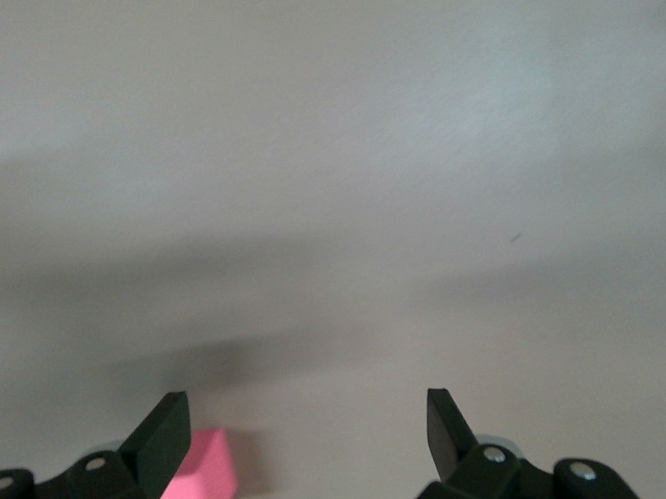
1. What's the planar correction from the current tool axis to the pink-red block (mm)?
87 mm to the left, then 125 mm down
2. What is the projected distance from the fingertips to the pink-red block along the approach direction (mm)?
125 mm
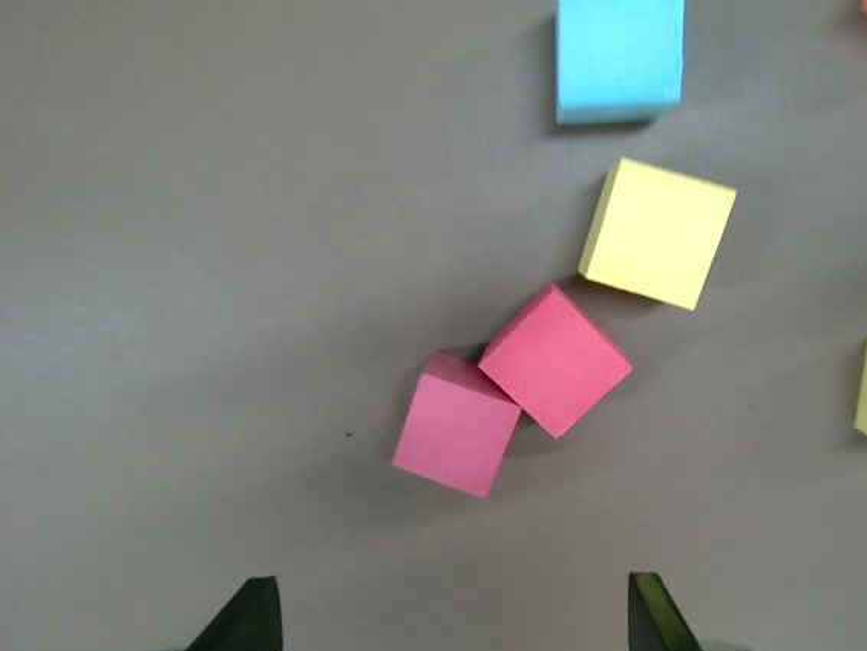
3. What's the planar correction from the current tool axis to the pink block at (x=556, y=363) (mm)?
46 mm to the right, then 45 mm up
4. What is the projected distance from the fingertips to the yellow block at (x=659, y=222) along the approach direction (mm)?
147 mm
